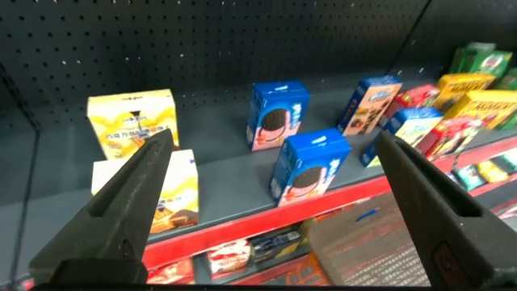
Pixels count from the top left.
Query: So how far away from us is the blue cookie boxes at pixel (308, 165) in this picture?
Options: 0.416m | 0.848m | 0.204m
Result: 0.416m
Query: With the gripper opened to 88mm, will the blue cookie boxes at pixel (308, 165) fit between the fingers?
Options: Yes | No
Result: No
